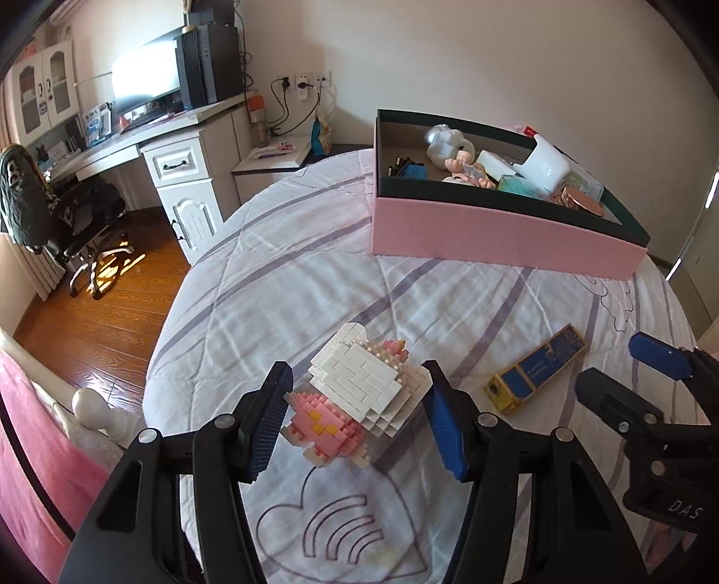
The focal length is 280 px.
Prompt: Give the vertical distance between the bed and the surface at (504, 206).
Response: Its height is 4.7 cm.

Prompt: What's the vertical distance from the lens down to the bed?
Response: It's 12.3 cm up.

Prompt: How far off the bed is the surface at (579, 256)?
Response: It's 1.9 cm up.

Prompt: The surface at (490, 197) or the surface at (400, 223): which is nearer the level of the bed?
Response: The surface at (400, 223) is lower.

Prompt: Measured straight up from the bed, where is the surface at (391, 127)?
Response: Its height is 3.4 cm.

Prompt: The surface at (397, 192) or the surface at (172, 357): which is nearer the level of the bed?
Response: The surface at (172, 357) is lower.

